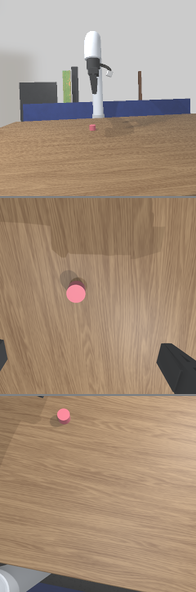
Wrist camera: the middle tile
Prompt: Need the left-right offset of the cap at (76, 292) wrt the fingertips.
Response: Left: 0.011 metres

Prompt: How much reach is still needed along the approach axis to get level with the cap at (76, 292)?
Options: 0.142 metres | 0.095 metres
Response: 0.142 metres

